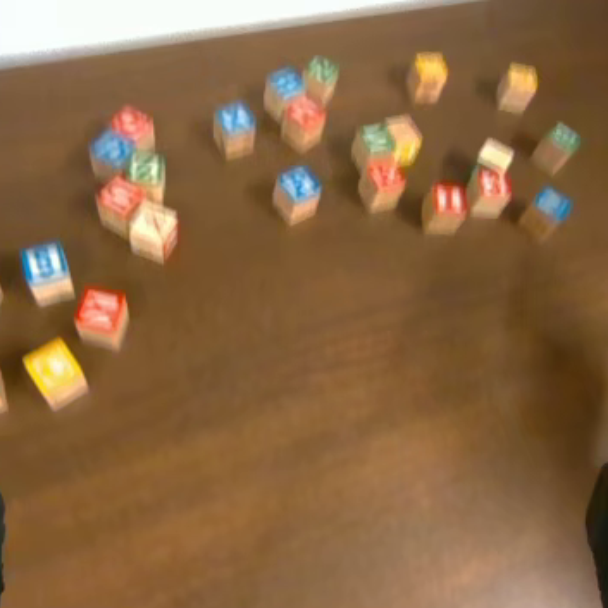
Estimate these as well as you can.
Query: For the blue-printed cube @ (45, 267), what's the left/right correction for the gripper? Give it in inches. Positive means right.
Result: -7.0
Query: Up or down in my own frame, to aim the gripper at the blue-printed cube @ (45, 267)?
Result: down
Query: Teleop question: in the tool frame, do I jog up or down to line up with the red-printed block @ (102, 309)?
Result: down
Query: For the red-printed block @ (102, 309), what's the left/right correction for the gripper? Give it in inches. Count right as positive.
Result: -5.1
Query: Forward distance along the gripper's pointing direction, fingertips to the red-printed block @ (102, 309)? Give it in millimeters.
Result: 303
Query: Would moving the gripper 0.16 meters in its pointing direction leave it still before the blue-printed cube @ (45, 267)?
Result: Yes
